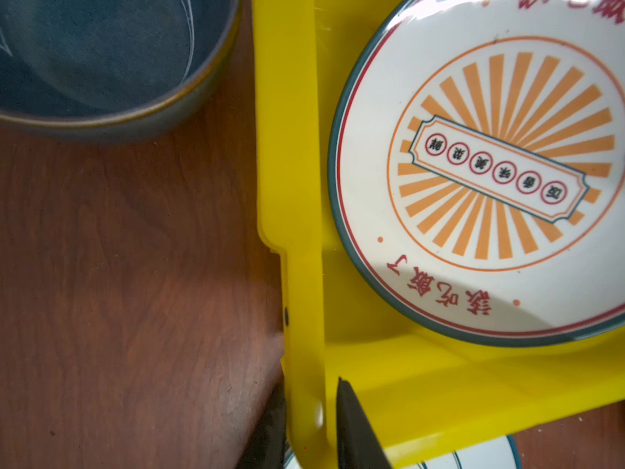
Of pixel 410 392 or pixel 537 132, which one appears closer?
pixel 410 392

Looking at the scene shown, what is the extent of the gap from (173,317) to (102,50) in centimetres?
15.0

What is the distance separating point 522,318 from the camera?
0.465ft

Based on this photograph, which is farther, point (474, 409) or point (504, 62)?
point (504, 62)

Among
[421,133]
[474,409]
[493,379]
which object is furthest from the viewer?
[421,133]

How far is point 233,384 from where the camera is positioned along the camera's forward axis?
17.0 centimetres

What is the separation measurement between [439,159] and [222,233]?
0.141 meters

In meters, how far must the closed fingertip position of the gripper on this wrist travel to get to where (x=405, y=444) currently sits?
0.038

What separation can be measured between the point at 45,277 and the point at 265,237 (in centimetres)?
14.7

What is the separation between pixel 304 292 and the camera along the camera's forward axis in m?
0.087

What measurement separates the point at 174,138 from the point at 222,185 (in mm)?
38

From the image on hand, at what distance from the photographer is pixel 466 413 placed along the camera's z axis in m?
0.105

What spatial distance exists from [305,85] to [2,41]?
0.164m

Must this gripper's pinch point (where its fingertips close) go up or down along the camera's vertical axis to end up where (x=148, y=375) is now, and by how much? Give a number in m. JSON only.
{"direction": "down", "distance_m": 0.026}

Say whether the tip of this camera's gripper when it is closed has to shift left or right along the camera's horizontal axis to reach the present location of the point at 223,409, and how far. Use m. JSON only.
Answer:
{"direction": "left", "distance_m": 0.057}

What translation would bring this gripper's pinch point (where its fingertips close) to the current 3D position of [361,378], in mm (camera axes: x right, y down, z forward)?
(26, 16, 42)

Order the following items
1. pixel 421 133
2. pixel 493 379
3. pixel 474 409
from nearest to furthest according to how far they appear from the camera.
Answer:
pixel 474 409, pixel 493 379, pixel 421 133

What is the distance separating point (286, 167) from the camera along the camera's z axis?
0.089 meters

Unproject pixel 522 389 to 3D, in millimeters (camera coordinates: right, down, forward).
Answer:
(98, 68, 120)

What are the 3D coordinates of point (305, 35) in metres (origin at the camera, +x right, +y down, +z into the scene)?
(-0.003, -0.064, 0.093)

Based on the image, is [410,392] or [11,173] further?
[11,173]

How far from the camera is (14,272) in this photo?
14.2 centimetres

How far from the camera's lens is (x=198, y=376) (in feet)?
0.540

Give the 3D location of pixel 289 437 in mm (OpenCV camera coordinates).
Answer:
(-8, 61, 83)

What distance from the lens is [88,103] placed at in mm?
150

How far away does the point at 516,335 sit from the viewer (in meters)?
0.139

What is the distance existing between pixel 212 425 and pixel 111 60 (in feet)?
0.700
